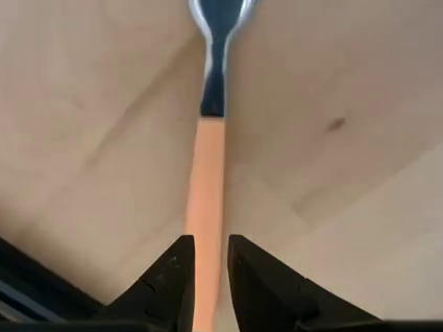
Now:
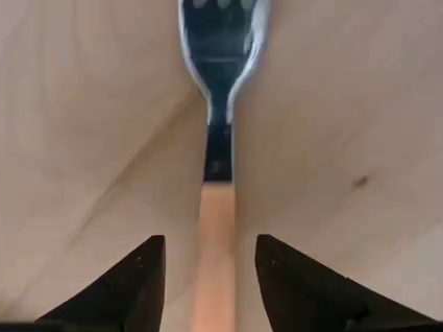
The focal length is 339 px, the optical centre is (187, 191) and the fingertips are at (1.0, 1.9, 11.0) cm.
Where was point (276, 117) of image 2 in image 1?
[268, 59]
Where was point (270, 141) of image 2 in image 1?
[261, 81]
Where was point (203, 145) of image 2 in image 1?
[203, 82]
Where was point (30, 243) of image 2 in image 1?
[52, 165]
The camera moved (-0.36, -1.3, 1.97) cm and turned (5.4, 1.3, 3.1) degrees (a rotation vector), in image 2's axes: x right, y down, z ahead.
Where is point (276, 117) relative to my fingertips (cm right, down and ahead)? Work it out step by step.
In image 1: (268, 59)
Lens distortion: small
Without the rotation = (268, 59) rotated by (-5.4, -1.3, -3.1) degrees = (251, 91)
Shift in y = 91 - 117 = -26 px
Pixels from centre = 91 - 191 = -100 px
Depth = (focal length * move down - pixels from centre * move ahead) / shift = (339 * (-1.3) - (-100) * 1.97) / (-26) = (-440.7 - (-197)) / (-26) = -243.7 / (-26) = 9.4 cm
Right of the camera = (x - centre x) * depth / focal length = (276 - 187) * 9.4 / 339 = 2.5 cm
Down from the camera = (y - centre y) * depth / focal length = (117 - 191) * 9.4 / 339 = -2.1 cm
From the fingertips = (right, down, depth) - fingertips = (2.5, -2.1, 9.4) - (1.0, 1.9, 11.0) = (1.5, -4.0, -1.6) cm
Would the fingertips close on that exact spot? no
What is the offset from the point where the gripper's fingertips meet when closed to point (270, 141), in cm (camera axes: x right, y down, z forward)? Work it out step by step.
In image 1: (261, 81)
Lens distortion: small
Without the rotation = (261, 81) rotated by (-5.4, -1.3, -3.1) degrees = (246, 112)
Shift in y = 112 - 141 = -29 px
Pixels from centre = 112 - 191 = -79 px
Depth = (focal length * move down - pixels from centre * move ahead) / shift = (339 * (-1.3) - (-79) * 1.97) / (-29) = (-440.7 - (-155.63)) / (-29) = -285.07 / (-29) = 9.8 cm
Right of the camera = (x - centre x) * depth / focal length = (270 - 187) * 9.8 / 339 = 2.4 cm
Down from the camera = (y - centre y) * depth / focal length = (141 - 191) * 9.8 / 339 = -1.4 cm
From the fingertips = (right, down, depth) - fingertips = (2.4, -1.4, 9.8) - (1.0, 1.9, 11.0) = (1.4, -3.3, -1.2) cm
Would the fingertips close on that exact spot? no
